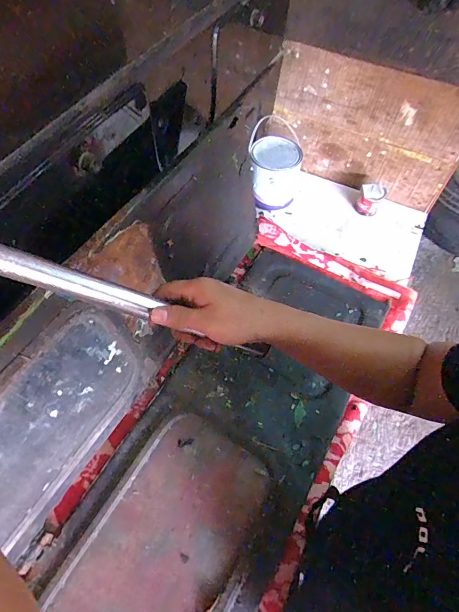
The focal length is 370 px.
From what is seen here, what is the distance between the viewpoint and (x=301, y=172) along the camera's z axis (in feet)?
3.855

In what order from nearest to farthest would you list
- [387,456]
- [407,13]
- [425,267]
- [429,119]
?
[407,13] → [429,119] → [387,456] → [425,267]

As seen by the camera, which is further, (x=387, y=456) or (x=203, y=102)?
(x=387, y=456)

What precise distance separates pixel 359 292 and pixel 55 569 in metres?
0.835

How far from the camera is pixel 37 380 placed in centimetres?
51.5

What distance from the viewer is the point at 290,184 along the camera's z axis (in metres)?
1.134

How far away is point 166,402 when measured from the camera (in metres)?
0.771

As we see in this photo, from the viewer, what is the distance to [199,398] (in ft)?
2.559

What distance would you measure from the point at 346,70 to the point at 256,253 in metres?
0.494

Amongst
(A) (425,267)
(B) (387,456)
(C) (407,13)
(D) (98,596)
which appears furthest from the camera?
(A) (425,267)

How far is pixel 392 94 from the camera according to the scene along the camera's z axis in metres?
0.913

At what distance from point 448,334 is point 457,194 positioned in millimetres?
605

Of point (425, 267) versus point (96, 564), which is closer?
point (96, 564)

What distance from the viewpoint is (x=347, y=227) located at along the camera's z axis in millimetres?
1068

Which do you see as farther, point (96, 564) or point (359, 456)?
point (359, 456)

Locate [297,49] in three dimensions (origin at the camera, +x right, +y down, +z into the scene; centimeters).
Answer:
(17.0, -64.0, 92.1)

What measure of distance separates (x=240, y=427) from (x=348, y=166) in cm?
81.9

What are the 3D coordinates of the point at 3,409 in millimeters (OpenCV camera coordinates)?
(-296, 136, 485)

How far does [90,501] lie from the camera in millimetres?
670

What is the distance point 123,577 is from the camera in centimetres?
61.7

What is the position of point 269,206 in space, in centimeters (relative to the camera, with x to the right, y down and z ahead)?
(11.8, -29.3, 108.7)

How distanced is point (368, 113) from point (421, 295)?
1008 mm

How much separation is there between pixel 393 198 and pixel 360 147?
193mm
